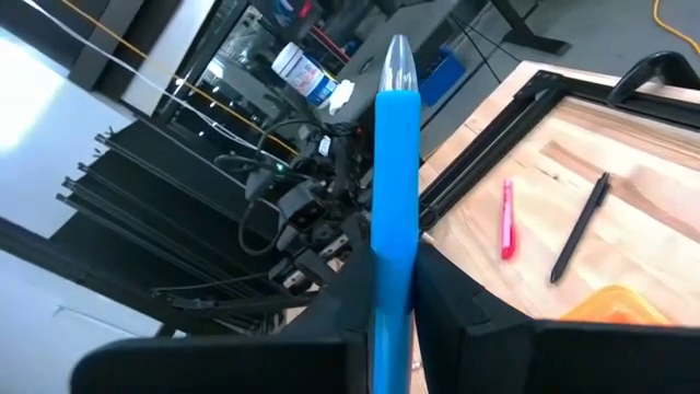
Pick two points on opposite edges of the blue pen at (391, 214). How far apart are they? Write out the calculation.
Real size ≈ 1.2 cm
Edges: (372, 214), (417, 214)
Size in the image = 417 - 372 = 45 px
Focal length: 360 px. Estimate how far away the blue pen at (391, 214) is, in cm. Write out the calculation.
Depth = focal length × real size / size in the image = 360 × 1.2 / 45 = 9.6 cm
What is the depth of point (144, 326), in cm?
269.9
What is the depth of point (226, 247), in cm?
286.4
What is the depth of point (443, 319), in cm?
6.8
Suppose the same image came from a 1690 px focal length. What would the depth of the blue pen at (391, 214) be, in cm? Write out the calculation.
Depth = focal length × real size / size in the image = 1690 × 1.2 / 45 = 45.1 cm
